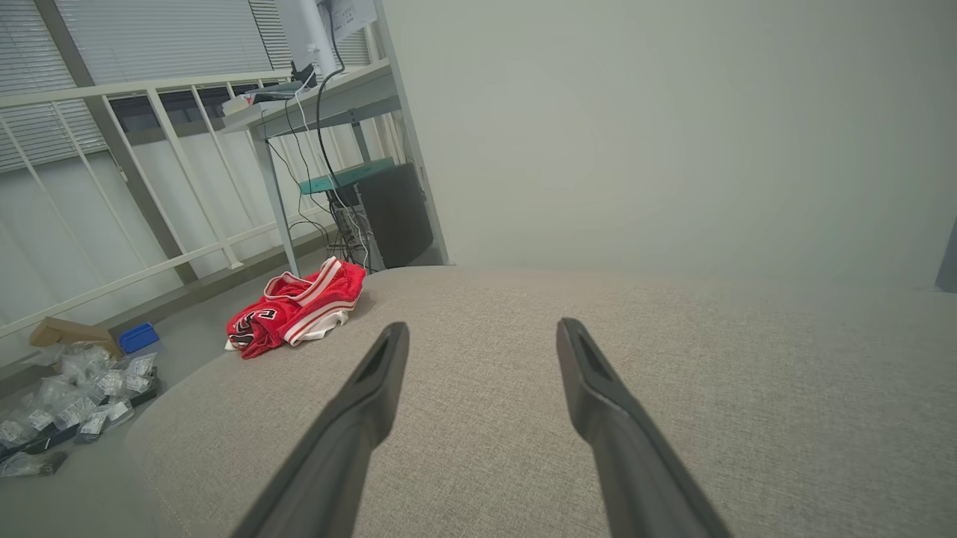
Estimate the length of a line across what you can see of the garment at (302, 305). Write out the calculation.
Physical size ≈ 18.6 cm
Edge pixels: (227, 330), (361, 286)
Size in pixels = √((361 - 227)² + (330 - 286)²) = 141 px
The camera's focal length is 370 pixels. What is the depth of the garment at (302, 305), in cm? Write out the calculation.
Distance from the camera = focal length × physical size / size in pixels = 370 × 18.6 / 141 = 48.8 cm
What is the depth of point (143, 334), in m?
1.717
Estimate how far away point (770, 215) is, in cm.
59.2
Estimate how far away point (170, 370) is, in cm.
144.5
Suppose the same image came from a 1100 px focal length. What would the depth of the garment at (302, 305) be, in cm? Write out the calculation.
Distance from the camera = focal length × physical size / size in pixels = 1100 × 18.6 / 141 = 145.1 cm
